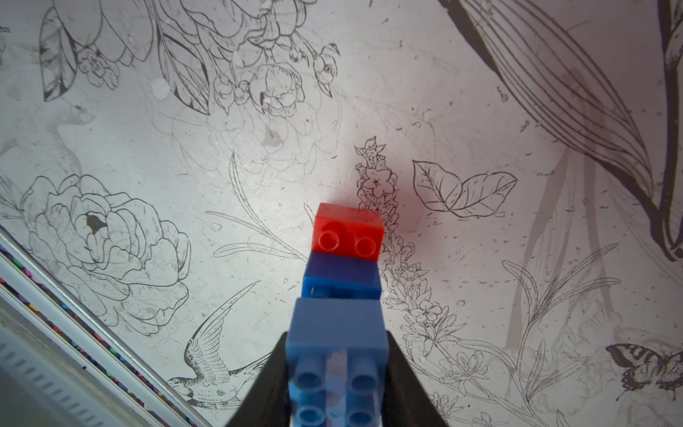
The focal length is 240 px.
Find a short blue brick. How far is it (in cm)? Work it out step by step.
Location: (338, 276)
Opposite edges: (304, 274), (379, 276)
Size in pixels = √((379 - 304)² + (276 - 274)²) = 75 px
Physical size ≈ 3.1 cm
Depth = focal length · physical size / size in pixels = 240 · 3.1 / 75 = 9.9 cm
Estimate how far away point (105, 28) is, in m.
0.14
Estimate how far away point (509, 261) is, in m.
0.17
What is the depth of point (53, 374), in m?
0.24
